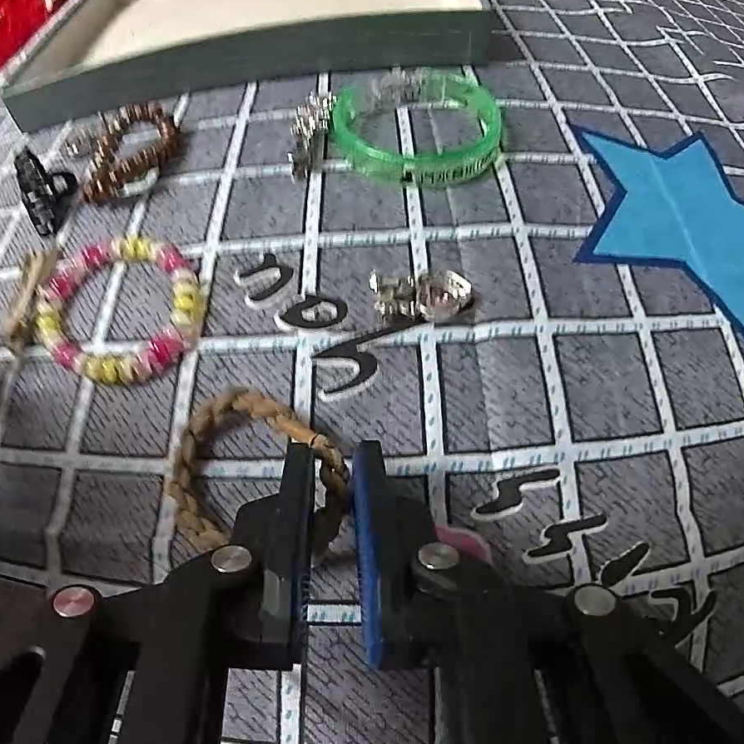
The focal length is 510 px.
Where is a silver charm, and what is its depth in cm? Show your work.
Position in the image: (436, 294)
Edges: (375, 296), (473, 296)
Size in the image = 473 - 375 = 98 px
Actual size: about 3.3 cm
Distance = focal length * actual size / size in the image = 510 * 3.3 / 98 = 17.2 cm
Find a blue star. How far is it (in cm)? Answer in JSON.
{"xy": [672, 211], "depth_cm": 17.9}
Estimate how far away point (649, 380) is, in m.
0.14
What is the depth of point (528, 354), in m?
0.15
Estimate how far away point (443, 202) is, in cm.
19.3
